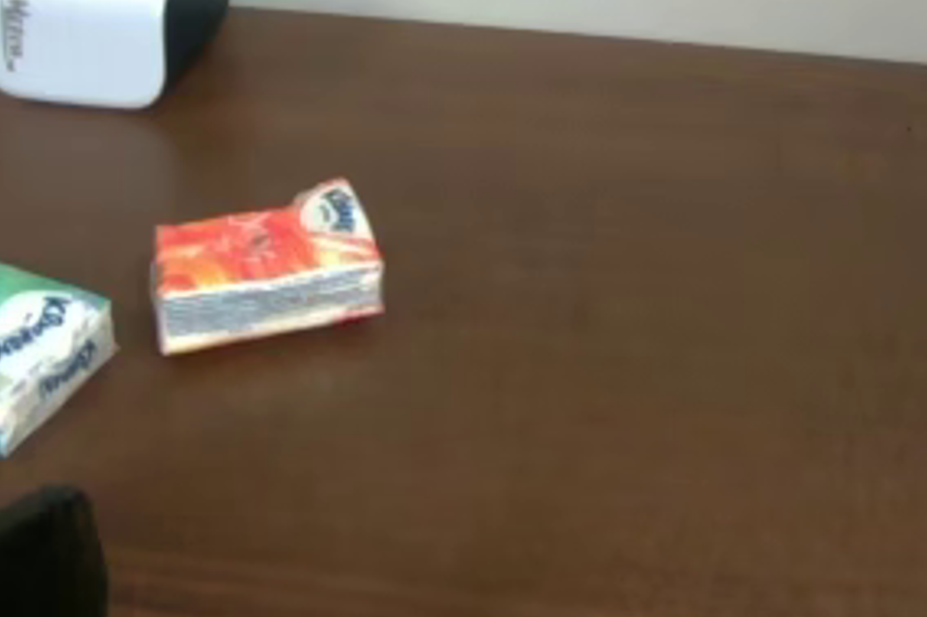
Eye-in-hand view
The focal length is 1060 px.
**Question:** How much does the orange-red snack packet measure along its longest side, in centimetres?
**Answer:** My estimate is 7.1cm.

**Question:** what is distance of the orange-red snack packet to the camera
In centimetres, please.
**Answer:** It's 35.6cm away.

